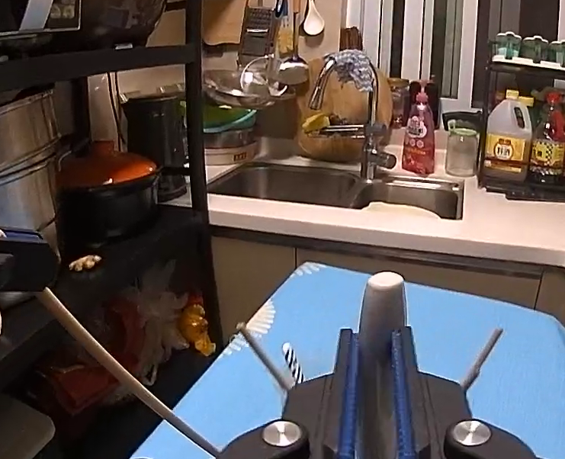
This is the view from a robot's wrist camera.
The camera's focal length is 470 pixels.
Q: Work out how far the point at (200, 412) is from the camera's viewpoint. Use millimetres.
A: 550 millimetres
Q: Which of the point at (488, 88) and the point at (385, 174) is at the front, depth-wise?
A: The point at (488, 88)
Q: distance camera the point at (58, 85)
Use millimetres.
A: 1026 millimetres
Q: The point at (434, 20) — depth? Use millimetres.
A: 1367 millimetres
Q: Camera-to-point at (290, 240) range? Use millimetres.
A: 1043 millimetres
